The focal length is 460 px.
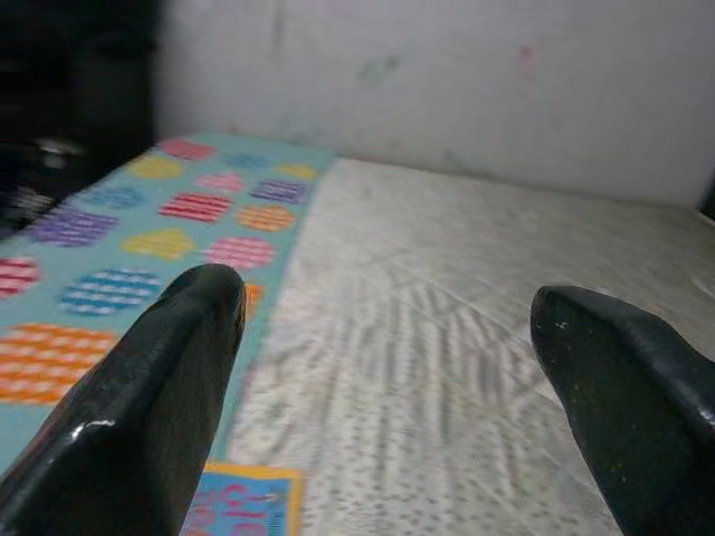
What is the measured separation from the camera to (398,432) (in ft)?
1.748

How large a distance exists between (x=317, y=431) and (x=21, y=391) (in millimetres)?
337

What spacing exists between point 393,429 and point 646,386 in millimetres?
498

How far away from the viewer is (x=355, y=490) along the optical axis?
46.1 centimetres

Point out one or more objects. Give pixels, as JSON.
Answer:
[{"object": "white wall", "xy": [447, 79]}]

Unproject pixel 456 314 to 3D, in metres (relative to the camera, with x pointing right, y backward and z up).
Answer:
(0.157, -0.767, -0.074)

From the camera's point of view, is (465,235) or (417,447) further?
(465,235)

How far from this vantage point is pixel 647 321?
3.02 inches

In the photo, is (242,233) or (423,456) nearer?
(423,456)

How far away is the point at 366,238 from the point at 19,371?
2.073ft

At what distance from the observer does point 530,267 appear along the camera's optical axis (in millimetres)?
962

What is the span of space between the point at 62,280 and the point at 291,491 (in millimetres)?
512

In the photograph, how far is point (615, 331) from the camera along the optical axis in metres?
0.075

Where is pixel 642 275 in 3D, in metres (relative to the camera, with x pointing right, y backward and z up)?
(0.629, -1.018, -0.010)

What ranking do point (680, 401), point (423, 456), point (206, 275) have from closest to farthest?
point (680, 401)
point (206, 275)
point (423, 456)

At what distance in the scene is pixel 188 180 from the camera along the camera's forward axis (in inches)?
43.16

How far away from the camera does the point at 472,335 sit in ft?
2.370

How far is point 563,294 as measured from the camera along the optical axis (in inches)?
3.51
